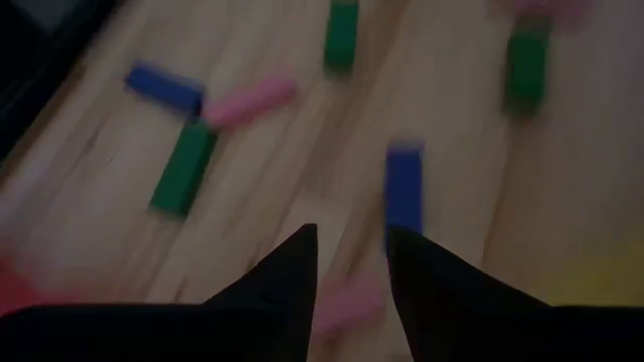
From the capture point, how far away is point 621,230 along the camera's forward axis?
0.214 m

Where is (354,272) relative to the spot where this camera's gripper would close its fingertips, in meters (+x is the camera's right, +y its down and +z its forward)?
(0.011, 0.041, 0.112)

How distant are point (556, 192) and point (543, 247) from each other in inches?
1.65

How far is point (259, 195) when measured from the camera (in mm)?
247

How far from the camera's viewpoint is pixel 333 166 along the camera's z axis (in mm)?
249

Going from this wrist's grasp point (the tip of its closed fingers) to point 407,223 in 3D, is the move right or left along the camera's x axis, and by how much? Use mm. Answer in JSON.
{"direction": "right", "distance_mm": 44}

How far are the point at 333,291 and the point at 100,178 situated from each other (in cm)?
21.0

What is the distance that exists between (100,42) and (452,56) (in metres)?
0.331

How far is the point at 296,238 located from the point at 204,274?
0.165m

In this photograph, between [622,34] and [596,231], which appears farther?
[622,34]

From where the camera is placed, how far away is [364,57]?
0.280 metres

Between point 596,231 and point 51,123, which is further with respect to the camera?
point 51,123

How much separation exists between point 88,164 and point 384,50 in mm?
269

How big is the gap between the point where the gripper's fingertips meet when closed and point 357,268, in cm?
12.0

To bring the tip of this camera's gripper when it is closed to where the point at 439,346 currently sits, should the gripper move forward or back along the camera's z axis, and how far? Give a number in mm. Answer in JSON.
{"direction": "back", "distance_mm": 40}

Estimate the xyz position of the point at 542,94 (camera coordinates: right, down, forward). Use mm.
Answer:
(164, -68, 243)

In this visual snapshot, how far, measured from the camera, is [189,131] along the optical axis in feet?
0.836

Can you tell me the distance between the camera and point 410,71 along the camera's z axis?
0.271m

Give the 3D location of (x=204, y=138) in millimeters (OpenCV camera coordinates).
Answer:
(-93, -36, 252)

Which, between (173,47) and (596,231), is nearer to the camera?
(596,231)

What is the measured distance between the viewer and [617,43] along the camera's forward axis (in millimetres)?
261

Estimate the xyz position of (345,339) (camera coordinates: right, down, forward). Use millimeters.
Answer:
(14, 99, 208)

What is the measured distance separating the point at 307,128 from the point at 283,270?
0.201 m

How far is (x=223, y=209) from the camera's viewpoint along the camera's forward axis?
0.806ft

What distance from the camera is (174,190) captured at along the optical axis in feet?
0.787
